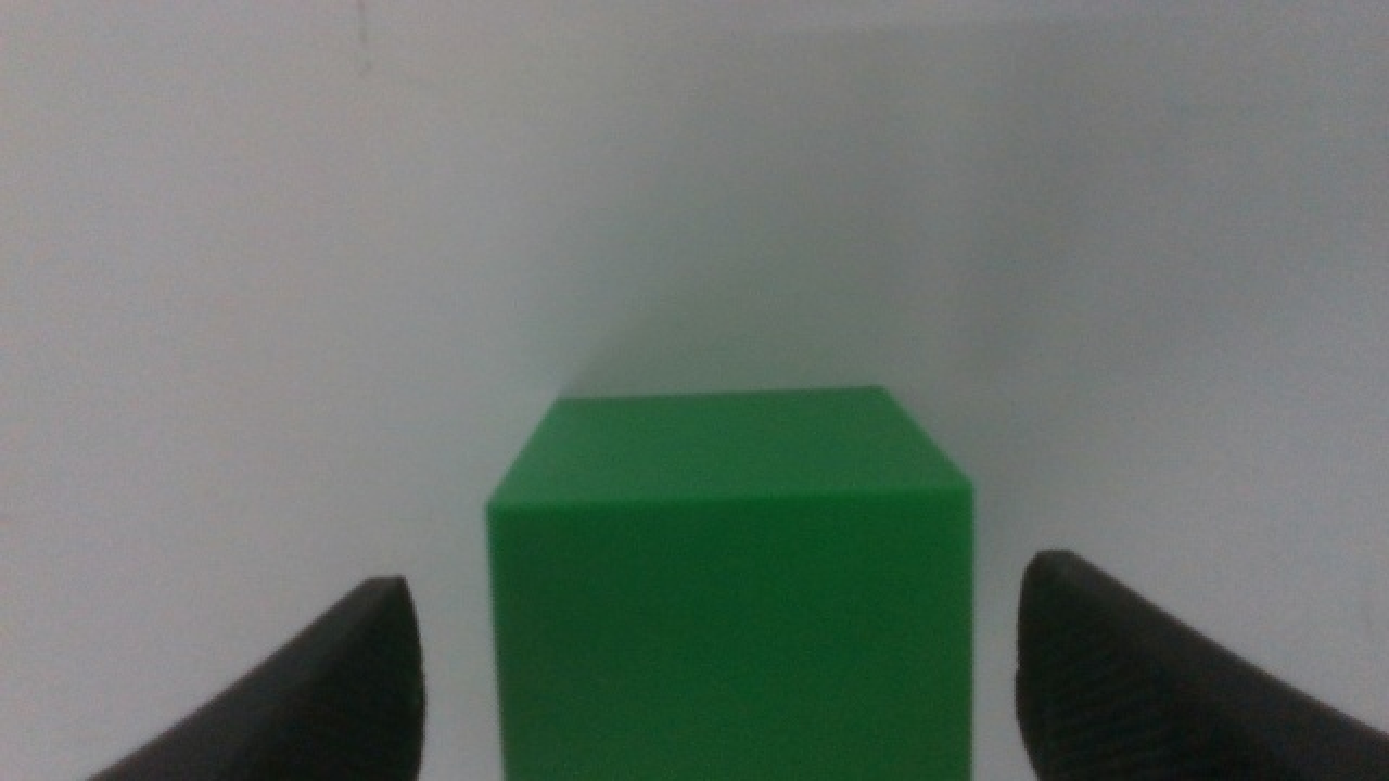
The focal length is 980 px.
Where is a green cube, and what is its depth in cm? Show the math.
Pixel: (730, 530)
Edges: (493, 584), (971, 584)
Apparent size = 971 - 493 = 478 px
Actual size ≈ 5.6 cm
Distance = focal length * actual size / apparent size = 980 * 5.6 / 478 = 11.5 cm
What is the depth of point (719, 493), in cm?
11.0
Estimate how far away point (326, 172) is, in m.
0.15
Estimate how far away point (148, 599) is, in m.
0.16
